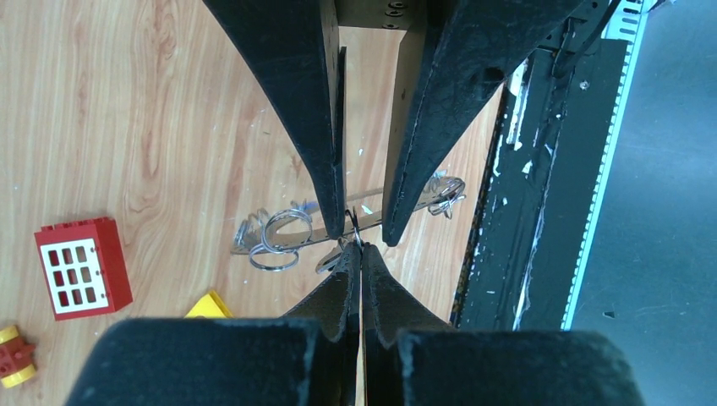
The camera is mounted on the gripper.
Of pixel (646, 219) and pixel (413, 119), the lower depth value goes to pixel (413, 119).
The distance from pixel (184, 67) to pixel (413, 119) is thirty-eight centimetres.
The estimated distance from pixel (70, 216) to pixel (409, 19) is forty-five centimetres.
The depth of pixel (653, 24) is thirty-nine centimetres.
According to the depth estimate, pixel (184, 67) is thirty-nine centimetres from the camera.
